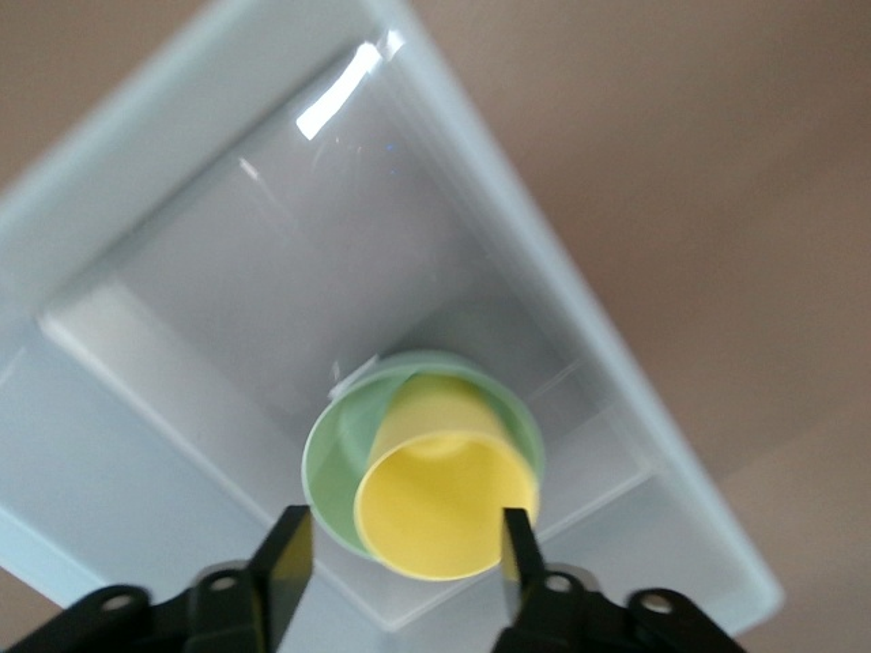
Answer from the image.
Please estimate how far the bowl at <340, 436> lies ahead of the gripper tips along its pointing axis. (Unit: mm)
It's 142 mm.
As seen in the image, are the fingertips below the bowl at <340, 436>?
Yes.
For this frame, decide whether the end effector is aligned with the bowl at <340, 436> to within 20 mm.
no
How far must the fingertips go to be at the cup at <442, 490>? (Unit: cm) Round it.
My estimate: 11 cm.
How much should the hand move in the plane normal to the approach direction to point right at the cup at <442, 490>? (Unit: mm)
Move the gripper 12 mm to the right and 30 mm down.
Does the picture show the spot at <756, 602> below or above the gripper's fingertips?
The spot at <756, 602> appears below the gripper's fingertips in the picture.
